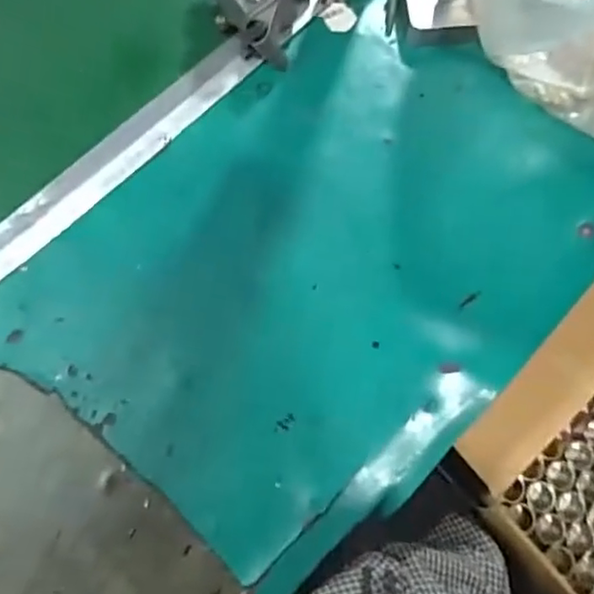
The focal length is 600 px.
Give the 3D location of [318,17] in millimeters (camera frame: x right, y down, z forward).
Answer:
(18, -232, 473)

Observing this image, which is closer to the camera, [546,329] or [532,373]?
[546,329]

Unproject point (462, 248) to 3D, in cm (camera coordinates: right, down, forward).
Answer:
(12.0, -3.6, 43.4)

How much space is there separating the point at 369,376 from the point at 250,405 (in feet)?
0.271

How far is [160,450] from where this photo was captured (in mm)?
408

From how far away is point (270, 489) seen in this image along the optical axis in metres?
0.403

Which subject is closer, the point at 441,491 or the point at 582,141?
the point at 582,141

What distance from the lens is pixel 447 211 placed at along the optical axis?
1.442ft

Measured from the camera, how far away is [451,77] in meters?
0.466

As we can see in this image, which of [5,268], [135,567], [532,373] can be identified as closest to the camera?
[135,567]

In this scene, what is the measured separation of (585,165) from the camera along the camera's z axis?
444 mm

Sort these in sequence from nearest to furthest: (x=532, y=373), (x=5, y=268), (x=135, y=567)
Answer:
(x=135, y=567), (x=5, y=268), (x=532, y=373)

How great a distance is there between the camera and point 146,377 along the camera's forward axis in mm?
418

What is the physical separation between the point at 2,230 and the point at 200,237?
0.492 feet

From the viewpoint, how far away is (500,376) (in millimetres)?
410

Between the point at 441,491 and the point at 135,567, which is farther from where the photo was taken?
the point at 441,491

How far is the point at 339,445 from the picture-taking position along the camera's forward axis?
411 millimetres

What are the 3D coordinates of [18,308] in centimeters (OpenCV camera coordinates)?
(-19.6, 0.7, 42.7)

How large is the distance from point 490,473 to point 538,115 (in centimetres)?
28.7

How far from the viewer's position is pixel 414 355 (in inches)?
16.50

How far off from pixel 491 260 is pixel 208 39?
11.59 inches

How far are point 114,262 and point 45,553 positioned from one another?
0.188 metres

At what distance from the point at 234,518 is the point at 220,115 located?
28.8 centimetres
